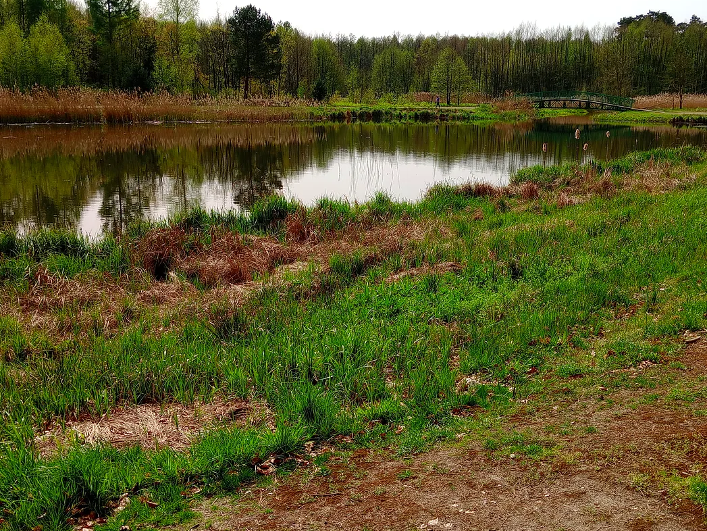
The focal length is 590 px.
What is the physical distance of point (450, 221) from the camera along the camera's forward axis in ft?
46.3

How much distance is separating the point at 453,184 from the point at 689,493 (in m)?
16.3

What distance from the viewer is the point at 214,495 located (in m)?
4.79

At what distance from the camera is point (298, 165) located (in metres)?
27.4

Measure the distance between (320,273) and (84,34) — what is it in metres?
67.9

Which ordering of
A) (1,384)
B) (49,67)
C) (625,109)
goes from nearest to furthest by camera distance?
1. (1,384)
2. (49,67)
3. (625,109)

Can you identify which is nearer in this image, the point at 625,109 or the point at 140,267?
the point at 140,267

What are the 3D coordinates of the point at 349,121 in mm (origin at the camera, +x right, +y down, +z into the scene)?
(-361, -14236, 58801)

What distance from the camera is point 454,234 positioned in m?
13.0

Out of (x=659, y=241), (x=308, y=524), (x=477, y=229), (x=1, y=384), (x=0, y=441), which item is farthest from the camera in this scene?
(x=477, y=229)

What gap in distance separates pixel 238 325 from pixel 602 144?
35.4 m

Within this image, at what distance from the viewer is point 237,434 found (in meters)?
5.46

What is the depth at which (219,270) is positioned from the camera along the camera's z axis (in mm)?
10910

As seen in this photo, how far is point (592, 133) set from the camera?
4725cm

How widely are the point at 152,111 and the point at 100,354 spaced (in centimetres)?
4011

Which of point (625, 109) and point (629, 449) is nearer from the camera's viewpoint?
point (629, 449)

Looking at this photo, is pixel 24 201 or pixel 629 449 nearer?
pixel 629 449

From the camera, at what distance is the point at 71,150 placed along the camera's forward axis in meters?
28.7

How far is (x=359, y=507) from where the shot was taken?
457 cm

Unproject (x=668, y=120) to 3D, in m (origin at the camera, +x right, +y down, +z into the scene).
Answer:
(32.60, -15.00, 59.95)

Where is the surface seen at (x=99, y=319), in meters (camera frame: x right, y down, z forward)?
(-3.67, 0.78, 8.70)

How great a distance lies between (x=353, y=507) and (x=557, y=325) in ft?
14.1

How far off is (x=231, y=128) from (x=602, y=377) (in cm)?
4233
